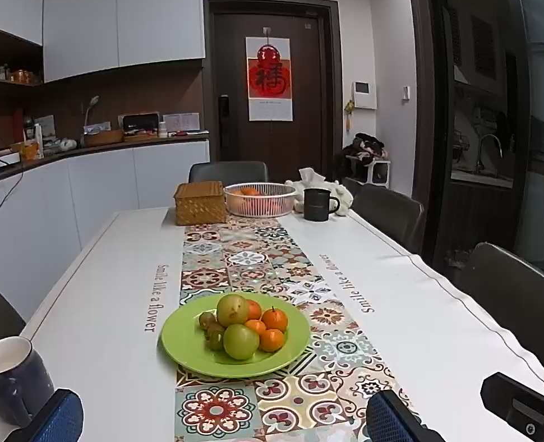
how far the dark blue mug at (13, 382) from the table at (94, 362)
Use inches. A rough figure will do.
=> ~6 in
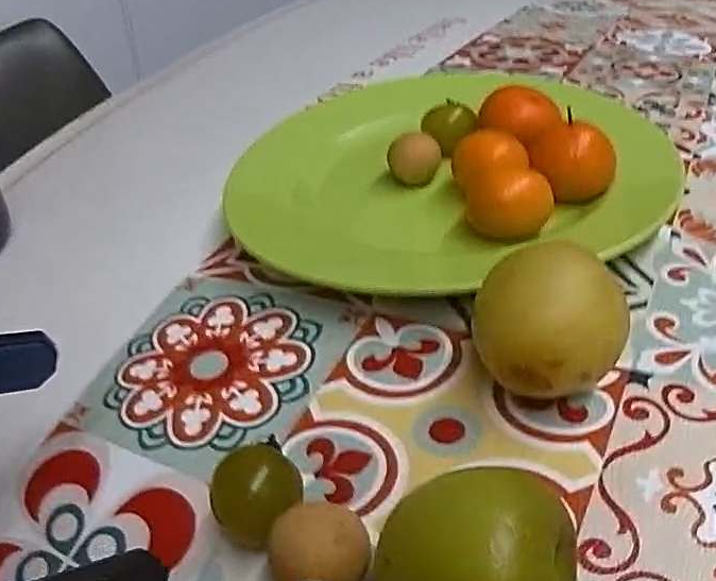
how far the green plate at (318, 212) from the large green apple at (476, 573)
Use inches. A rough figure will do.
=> ~9 in
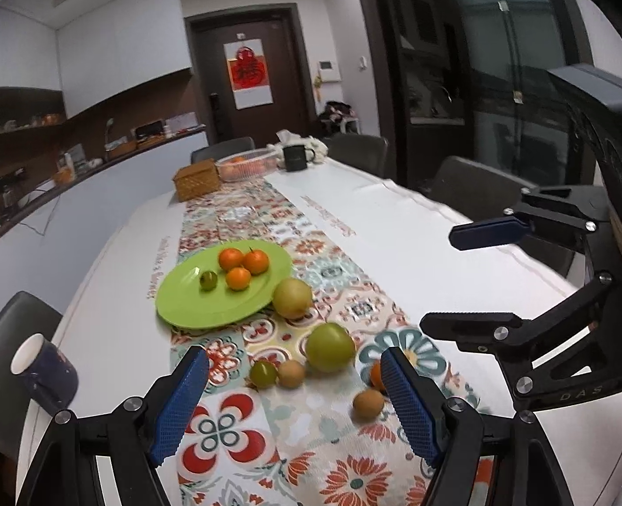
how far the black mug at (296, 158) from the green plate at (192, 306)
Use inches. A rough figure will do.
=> ~29 in
